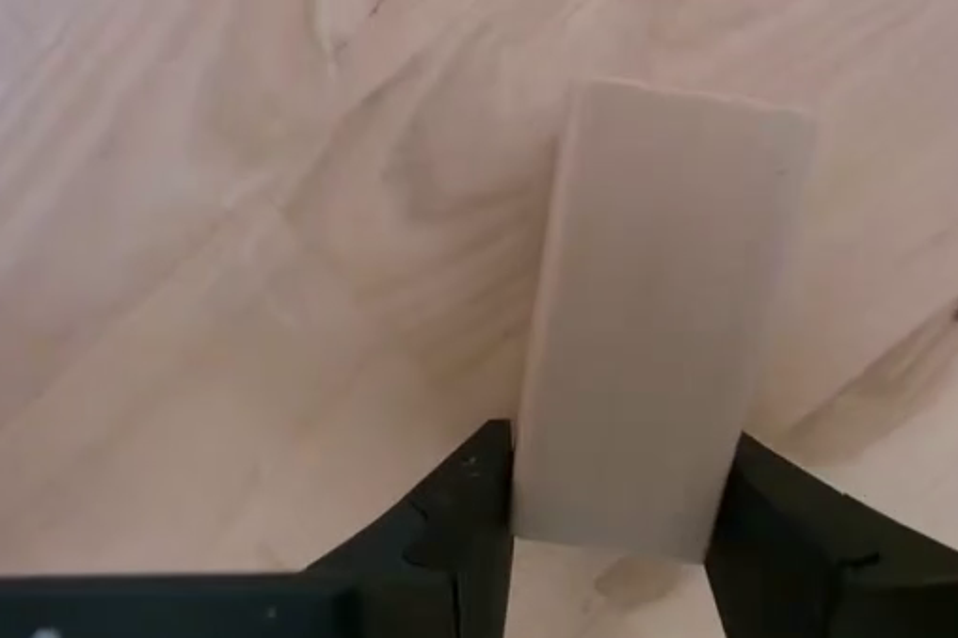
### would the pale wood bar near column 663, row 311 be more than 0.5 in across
Yes.

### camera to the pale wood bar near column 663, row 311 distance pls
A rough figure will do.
8 cm.

